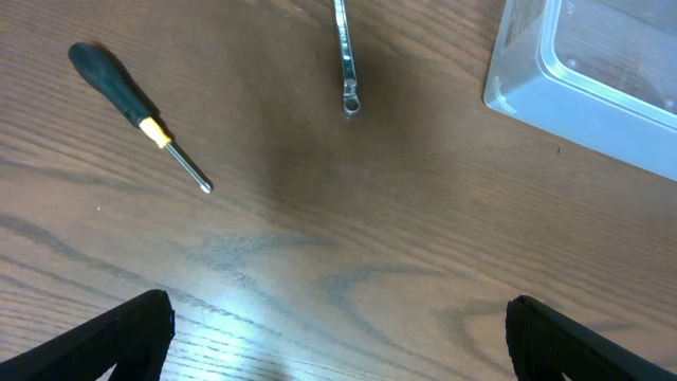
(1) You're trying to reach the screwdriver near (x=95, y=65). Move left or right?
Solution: Horizontally, the screwdriver near (x=95, y=65) is offset from the gripper to the left.
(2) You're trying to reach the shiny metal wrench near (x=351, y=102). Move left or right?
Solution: Horizontally, the shiny metal wrench near (x=351, y=102) is offset from the gripper to the right.
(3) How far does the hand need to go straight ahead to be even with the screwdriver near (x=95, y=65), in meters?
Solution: Projected onto the approach axis, the distance from the fingertips to the screwdriver near (x=95, y=65) comes to 0.202 meters.
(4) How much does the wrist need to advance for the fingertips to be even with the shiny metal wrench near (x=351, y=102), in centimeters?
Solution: Ignoring sideways offset, the shiny metal wrench near (x=351, y=102) is ahead of the fingertips along the tool axis by 23.5 centimeters.
